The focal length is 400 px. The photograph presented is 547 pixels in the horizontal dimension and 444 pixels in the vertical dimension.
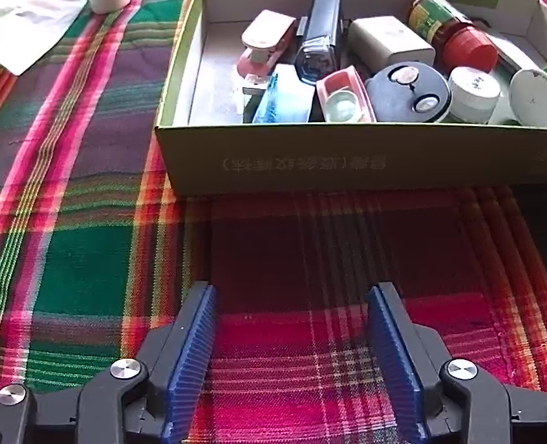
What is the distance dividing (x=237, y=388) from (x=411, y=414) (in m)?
0.058

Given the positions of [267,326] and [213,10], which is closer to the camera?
[267,326]

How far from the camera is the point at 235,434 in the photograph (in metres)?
0.106

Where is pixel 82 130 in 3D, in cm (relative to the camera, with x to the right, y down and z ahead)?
(-9.6, -4.4, 18.0)

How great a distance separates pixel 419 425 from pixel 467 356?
0.060 meters

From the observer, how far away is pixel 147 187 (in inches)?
6.23

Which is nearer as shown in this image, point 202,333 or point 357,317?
point 202,333

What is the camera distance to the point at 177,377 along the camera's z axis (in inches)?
3.16

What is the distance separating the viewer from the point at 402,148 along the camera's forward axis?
134 mm

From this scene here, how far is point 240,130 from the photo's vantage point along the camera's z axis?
0.415 ft

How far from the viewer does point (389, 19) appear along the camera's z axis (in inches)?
7.87

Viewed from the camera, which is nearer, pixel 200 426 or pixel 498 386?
pixel 498 386

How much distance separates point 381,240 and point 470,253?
36mm

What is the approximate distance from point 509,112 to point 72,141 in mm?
229

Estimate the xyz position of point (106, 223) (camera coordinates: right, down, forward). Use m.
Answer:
(-0.066, 0.001, 0.149)

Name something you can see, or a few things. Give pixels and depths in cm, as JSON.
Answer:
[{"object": "white jar", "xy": [474, 94], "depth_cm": 16.2}, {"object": "pink stapler", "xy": [266, 45], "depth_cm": 17.7}, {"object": "shallow green cardboard box", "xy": [396, 158], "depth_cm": 13.8}, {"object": "round black case", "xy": [405, 94], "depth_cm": 16.2}, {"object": "white adapter", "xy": [389, 42], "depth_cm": 18.2}, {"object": "red-capped jar", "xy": [460, 35], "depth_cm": 18.0}]

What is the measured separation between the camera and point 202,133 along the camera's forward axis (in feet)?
0.416

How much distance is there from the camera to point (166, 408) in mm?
74
